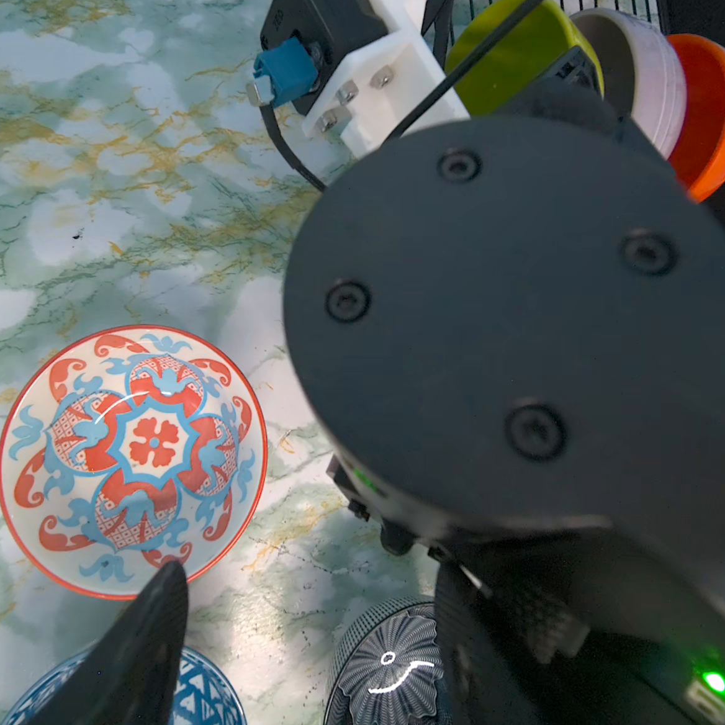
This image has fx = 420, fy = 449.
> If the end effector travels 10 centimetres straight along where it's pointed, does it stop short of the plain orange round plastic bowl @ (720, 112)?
Yes.
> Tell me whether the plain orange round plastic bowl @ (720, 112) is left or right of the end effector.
Right.
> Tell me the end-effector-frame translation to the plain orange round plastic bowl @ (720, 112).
Right: 24.1 centimetres, up: 9.3 centimetres, forward: 20.8 centimetres.
